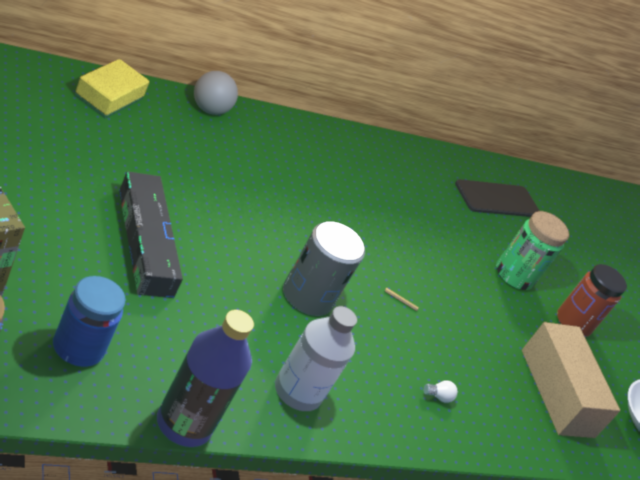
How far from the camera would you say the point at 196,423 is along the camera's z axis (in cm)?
121.0

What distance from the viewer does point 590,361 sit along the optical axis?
154.6 cm

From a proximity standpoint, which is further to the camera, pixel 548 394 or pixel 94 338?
pixel 548 394

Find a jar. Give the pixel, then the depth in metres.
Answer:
[532, 250], 1.659 metres

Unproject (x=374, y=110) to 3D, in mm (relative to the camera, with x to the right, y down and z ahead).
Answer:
(92, -218, 1872)

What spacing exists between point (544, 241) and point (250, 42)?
544 millimetres

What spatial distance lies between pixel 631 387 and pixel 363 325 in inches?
16.16

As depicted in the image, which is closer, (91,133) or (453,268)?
(91,133)

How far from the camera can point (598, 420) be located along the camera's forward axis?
1501 millimetres

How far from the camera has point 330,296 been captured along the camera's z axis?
145.2cm

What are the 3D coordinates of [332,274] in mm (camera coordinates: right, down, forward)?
(16, 44, 1422)

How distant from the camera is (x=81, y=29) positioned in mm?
1648

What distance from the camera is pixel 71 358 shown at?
124.1 cm

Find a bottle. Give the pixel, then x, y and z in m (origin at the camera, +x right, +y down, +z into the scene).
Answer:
[207,381], at (-0.118, 0.149, 1.168)

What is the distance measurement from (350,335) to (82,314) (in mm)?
309

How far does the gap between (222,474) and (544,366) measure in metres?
0.838

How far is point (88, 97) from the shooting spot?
159.5 cm

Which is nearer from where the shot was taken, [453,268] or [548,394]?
[548,394]

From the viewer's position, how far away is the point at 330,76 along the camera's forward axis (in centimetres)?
180.2
